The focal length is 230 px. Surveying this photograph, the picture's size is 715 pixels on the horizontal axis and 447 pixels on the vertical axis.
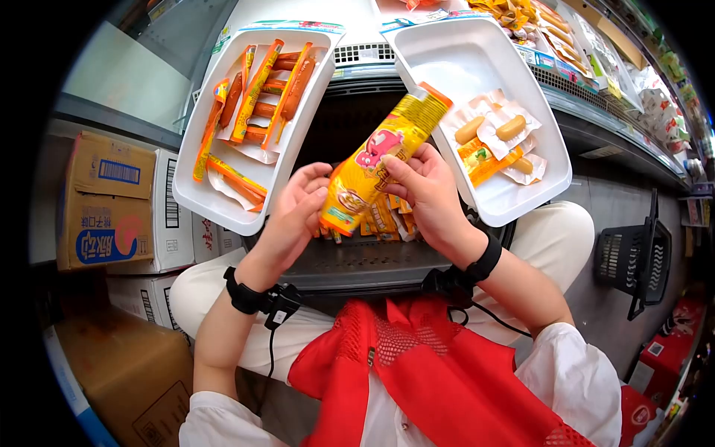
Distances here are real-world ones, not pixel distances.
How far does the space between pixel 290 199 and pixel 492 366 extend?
0.966 ft

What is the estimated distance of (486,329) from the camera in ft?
1.098

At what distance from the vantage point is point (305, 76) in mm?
271

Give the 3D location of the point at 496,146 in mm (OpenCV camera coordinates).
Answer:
(185, -146, 305)

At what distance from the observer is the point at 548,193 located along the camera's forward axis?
0.278m

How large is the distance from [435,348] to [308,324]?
0.230 metres

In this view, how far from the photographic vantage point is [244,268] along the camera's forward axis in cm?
23.1

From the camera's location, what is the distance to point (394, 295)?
1.398 ft

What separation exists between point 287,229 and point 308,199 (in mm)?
37

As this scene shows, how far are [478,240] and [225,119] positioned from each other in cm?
43.0

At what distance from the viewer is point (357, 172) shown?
23.1 cm

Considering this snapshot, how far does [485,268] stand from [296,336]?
0.324 meters

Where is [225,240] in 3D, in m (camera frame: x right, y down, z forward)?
(-0.442, 0.001, 0.555)

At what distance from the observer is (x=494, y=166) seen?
31.7 cm

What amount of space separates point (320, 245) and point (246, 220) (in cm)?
33.6

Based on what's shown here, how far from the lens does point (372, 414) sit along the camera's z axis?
197 mm

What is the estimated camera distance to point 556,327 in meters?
0.210

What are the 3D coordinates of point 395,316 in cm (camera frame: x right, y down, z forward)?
(2.8, 12.6, 36.4)
